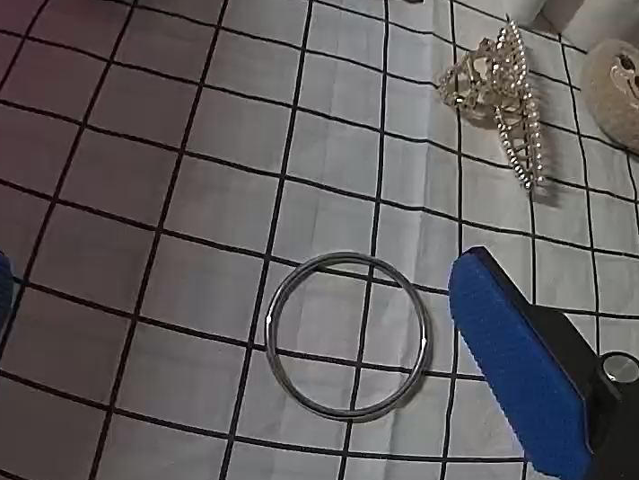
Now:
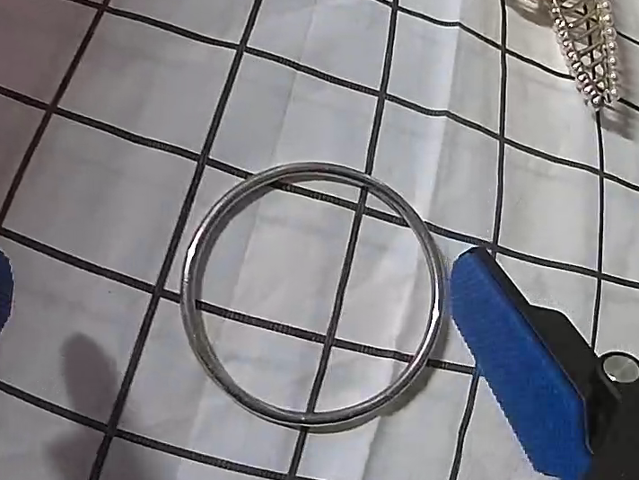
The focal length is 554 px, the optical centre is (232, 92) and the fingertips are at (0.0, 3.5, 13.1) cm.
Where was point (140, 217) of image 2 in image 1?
[230, 299]
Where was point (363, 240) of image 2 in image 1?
[373, 299]
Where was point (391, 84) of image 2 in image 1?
[383, 191]
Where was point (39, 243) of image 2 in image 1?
[169, 324]
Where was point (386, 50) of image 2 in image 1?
[378, 167]
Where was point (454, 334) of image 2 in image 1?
[437, 354]
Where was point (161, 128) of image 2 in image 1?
[236, 238]
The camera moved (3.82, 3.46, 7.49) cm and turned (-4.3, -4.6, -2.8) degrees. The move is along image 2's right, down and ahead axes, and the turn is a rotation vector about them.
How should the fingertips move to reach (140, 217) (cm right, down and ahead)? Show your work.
In image 1: (230, 299)
Lens distortion: small
Without the rotation = (230, 299) rotated by (4.3, 4.6, 2.8) degrees = (265, 254)
Parallax in x = 265 − 140 = 125 px
Pixels from centre = 265 − 232 = 33 px
Depth = (focal length × move right − pixels from centre × move ahead) ÷ parallax = (554 × 3.82 − 33 × 7.49) ÷ 125 = (2116.28 − 247.17) ÷ 125 = 1869.11 ÷ 125 = 15.0 cm
Right of the camera ≈ -2.6 cm
Down from the camera ≈ 3.5 cm
Offset = (right, down, depth) − fingertips = (-2.6, 3.5, 15.0) − (0.0, 3.5, 13.1) = (-2.6, 0.0, 1.9) cm
Between the fingers? no
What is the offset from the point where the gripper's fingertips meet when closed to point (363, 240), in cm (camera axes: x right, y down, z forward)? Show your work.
In image 1: (373, 299)
Lens distortion: too large to triangulate
Depth by eye ≈ 14.8 cm
Right of the camera ≈ 3.6 cm
Down from the camera ≈ 4.1 cm
Offset = (right, down, depth) − fingertips = (3.6, 4.1, 14.8) − (0.0, 3.5, 13.1) = (3.6, 0.6, 1.7) cm
Between the fingers? maybe
